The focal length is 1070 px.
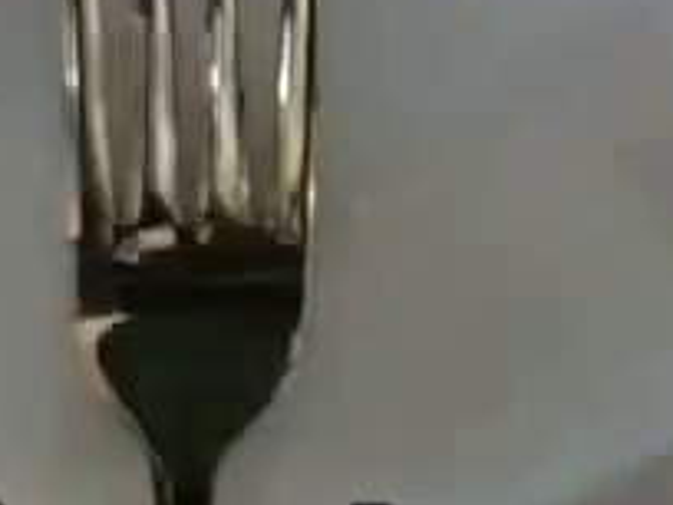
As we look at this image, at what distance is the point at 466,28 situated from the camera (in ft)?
0.384

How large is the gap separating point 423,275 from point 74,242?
0.038 m

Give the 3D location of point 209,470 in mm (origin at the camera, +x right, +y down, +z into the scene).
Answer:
(-14, 25, 119)

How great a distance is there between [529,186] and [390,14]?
23mm

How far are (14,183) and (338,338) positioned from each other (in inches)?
1.55

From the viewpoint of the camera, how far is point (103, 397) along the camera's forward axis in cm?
11.9

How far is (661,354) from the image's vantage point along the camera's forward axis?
5.00 inches

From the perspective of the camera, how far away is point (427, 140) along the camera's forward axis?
0.389 feet

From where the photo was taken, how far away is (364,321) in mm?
121

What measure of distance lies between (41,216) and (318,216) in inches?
1.18

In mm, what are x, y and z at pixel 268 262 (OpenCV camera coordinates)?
(-8, 1, 117)

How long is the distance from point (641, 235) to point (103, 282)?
0.057 metres

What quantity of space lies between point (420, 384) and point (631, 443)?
0.025m

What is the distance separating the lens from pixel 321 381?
0.401ft

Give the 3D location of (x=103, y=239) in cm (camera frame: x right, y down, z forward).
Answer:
(-2.5, -0.2, 11.4)

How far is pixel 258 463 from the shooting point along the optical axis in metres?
0.123

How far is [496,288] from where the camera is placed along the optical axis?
123mm

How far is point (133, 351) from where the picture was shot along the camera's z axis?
0.115 m
